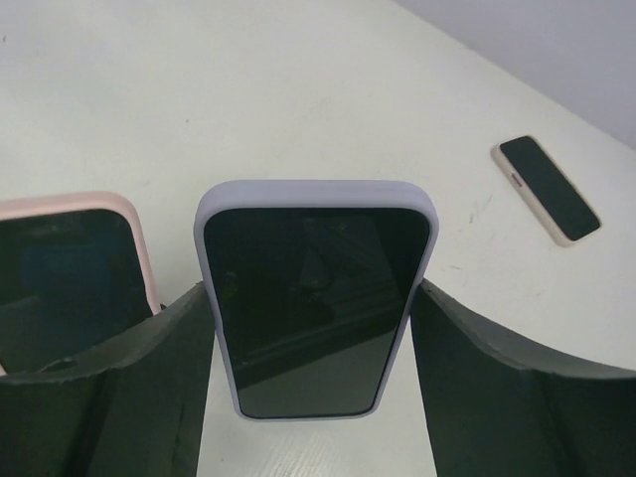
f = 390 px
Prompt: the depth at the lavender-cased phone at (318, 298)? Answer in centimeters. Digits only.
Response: 13.7

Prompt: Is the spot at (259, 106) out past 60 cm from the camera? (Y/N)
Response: N

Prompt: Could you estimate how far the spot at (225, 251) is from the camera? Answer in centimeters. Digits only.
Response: 11.9

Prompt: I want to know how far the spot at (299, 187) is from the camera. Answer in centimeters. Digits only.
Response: 11.2

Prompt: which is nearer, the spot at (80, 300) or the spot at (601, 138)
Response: spot at (80, 300)

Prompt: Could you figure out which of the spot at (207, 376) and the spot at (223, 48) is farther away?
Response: spot at (223, 48)

